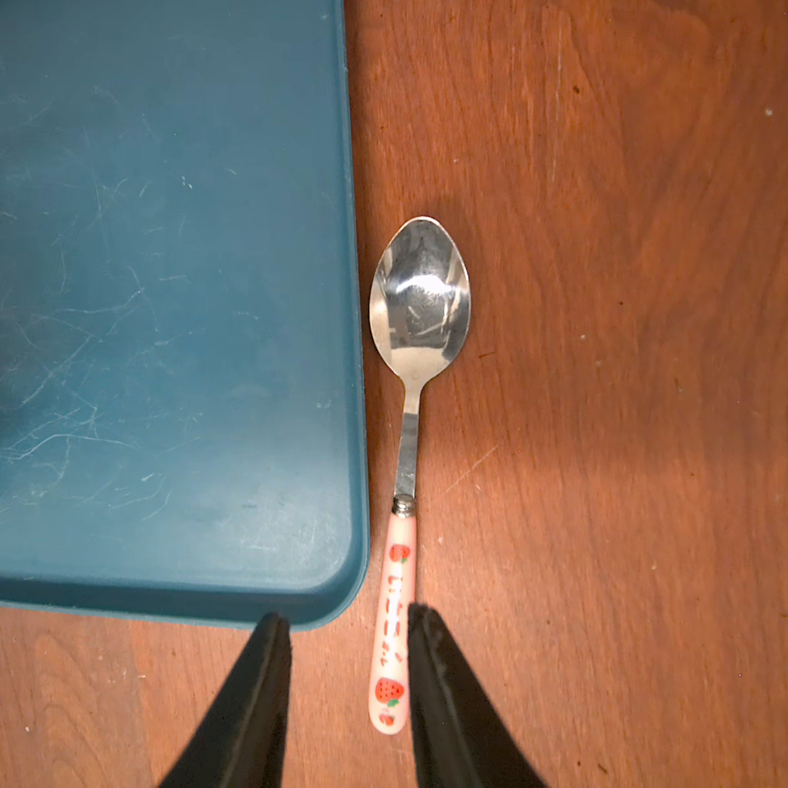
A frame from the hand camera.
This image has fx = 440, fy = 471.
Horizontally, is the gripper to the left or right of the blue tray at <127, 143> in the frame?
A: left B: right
B
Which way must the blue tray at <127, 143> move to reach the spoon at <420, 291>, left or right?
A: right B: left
A
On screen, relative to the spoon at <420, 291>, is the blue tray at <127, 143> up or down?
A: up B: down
A
